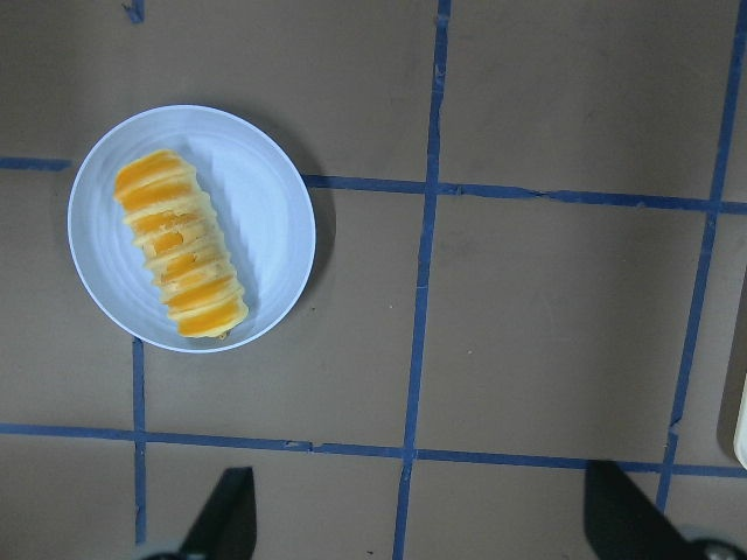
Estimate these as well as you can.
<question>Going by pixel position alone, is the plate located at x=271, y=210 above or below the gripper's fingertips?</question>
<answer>above</answer>
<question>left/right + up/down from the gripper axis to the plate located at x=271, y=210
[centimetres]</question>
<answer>left by 10.0 and up by 8.3</answer>
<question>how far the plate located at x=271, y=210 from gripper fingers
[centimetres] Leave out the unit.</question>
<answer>33.1</answer>
